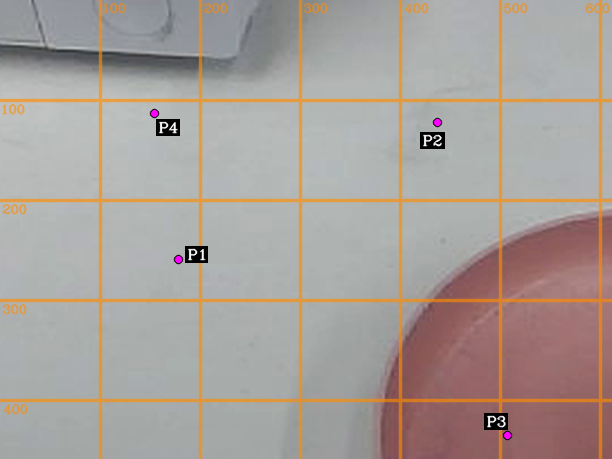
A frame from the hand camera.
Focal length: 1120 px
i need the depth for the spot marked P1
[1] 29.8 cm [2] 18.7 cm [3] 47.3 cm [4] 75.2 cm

3

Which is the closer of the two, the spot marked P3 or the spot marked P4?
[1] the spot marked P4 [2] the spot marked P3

2

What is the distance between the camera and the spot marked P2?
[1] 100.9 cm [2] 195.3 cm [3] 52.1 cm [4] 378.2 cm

3

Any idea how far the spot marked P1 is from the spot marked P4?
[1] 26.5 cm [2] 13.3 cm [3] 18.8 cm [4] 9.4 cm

4

